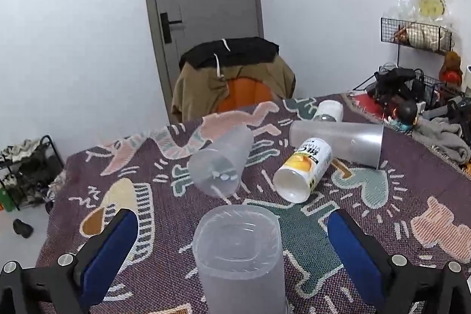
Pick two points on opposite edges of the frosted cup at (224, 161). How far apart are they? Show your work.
Physical span ~ 7.4 cm
Opposite edges: (212, 142), (239, 183)
Span in pixels = sqrt((239 - 212)**2 + (183 - 142)**2) = 49 px
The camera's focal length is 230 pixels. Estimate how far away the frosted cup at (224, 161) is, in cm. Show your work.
Depth = focal length * physical span / span in pixels = 230 * 7.4 / 49 = 34.7 cm
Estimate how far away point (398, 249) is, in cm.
22.6
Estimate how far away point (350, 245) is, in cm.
8.4
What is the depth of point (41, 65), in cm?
121.4
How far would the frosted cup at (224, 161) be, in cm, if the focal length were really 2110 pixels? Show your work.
Depth = focal length * physical span / span in pixels = 2110 * 7.4 / 49 = 318.7 cm
